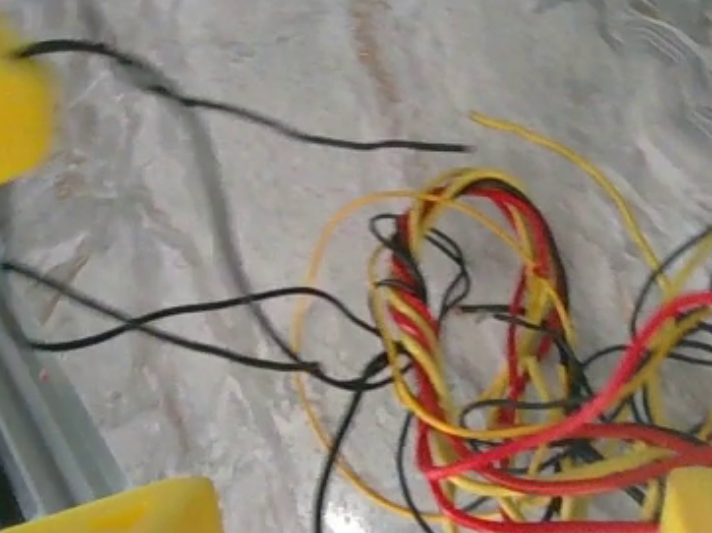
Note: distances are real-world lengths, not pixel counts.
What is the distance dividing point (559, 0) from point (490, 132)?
0.060 meters

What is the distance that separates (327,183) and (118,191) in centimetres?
12.2

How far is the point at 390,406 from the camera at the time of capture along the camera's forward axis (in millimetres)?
276

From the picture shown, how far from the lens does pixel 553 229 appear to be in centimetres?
26.4

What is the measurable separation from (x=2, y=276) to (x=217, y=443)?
0.173 m

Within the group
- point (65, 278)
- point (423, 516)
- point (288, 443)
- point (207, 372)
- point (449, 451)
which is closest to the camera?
point (449, 451)

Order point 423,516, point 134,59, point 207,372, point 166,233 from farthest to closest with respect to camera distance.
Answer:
point 134,59, point 166,233, point 207,372, point 423,516

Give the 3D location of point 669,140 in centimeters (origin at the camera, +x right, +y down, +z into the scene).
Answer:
(10.7, -4.3, 25.1)

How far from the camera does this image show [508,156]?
0.281 metres

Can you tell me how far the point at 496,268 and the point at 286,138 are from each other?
121 millimetres

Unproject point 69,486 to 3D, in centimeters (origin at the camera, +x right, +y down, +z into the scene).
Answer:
(-12.0, 9.3, 34.4)

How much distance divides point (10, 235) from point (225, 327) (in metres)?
0.162

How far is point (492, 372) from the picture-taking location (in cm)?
26.0

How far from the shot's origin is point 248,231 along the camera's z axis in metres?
0.335

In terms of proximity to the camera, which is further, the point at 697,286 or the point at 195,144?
the point at 195,144

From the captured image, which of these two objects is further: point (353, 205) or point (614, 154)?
point (353, 205)

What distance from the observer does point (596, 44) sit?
276 mm

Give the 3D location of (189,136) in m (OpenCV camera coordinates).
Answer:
(-0.078, -0.062, 0.373)

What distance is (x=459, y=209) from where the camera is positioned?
0.926 ft

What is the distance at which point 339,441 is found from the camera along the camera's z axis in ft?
0.925

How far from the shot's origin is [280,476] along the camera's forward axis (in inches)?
11.47
